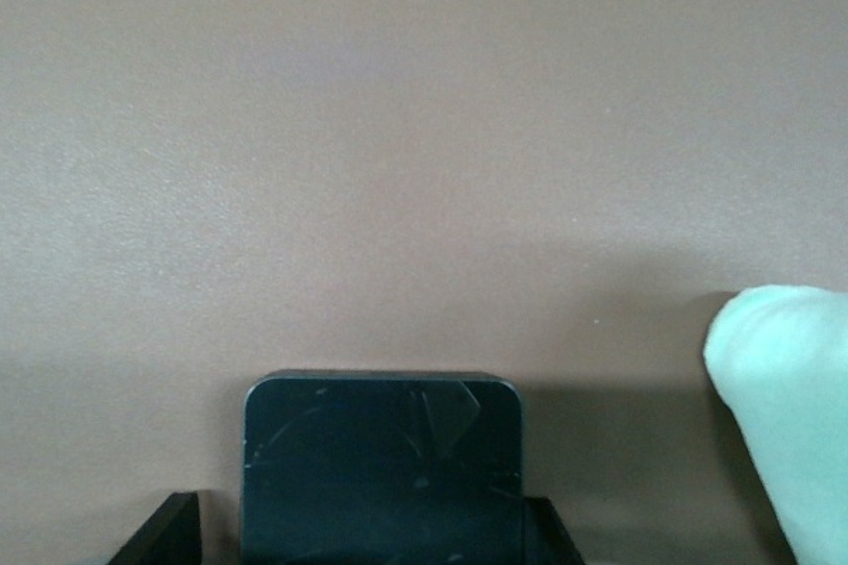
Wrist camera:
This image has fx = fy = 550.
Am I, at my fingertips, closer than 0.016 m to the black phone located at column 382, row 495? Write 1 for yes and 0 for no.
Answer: 0
